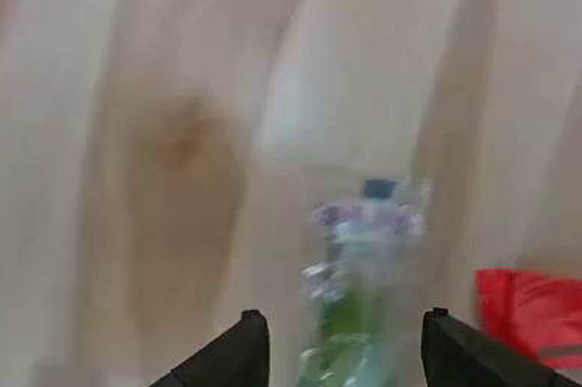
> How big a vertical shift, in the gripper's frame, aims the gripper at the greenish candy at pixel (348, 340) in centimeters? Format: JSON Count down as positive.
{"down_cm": 2.2}
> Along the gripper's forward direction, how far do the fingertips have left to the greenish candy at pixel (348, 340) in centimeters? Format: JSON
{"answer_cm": 3.3}
